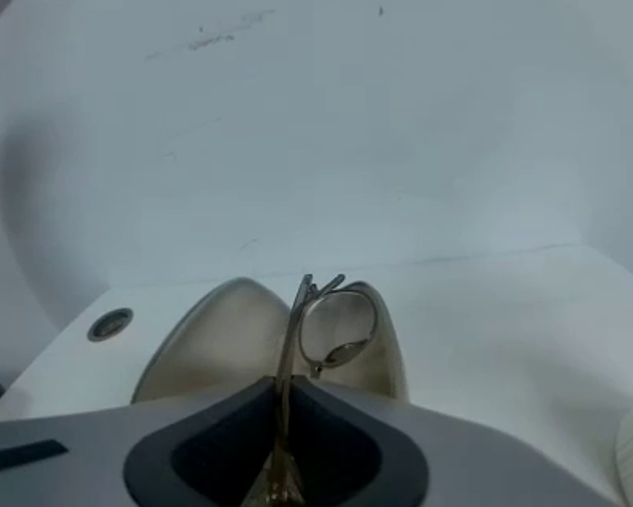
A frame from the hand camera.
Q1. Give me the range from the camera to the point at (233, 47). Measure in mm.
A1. 198

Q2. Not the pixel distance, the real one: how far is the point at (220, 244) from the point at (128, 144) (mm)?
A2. 178

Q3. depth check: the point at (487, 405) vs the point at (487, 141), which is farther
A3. point at (487, 141)

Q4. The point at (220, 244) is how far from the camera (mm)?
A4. 296

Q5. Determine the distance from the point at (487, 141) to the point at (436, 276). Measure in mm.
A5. 172

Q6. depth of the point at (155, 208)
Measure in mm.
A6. 272

